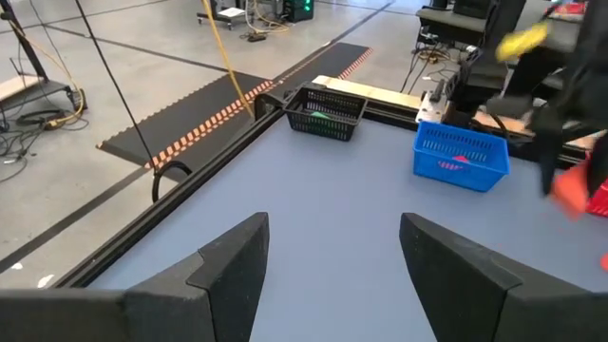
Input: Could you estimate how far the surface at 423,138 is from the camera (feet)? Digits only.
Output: 2.0
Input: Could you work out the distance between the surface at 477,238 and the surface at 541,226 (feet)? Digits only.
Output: 0.4
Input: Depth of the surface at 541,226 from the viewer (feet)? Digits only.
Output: 1.5
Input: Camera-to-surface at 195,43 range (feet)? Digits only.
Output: 12.4
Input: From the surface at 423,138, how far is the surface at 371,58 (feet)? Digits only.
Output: 10.7
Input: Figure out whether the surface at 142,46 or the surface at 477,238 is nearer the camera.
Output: surface at 477,238
